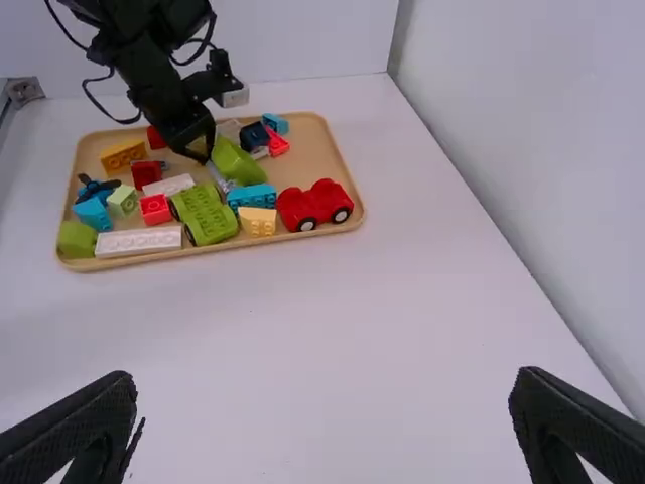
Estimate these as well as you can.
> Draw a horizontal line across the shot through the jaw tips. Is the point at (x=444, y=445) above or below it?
In the shot, the point at (x=444, y=445) is below the jaw tips.
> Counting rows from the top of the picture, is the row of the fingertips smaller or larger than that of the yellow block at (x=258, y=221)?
The row number is larger for the fingertips.
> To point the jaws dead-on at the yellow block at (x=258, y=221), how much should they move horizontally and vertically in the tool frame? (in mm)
It's 81 mm to the left and 109 mm down in the gripper's frame.
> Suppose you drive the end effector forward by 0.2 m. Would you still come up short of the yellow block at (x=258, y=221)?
Yes
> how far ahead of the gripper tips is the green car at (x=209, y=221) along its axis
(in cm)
37.4 cm more.
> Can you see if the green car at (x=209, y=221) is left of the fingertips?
Yes
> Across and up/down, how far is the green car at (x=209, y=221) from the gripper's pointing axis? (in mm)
The alignment correction needed for the green car at (x=209, y=221) in gripper coordinates is 141 mm to the left and 109 mm down.
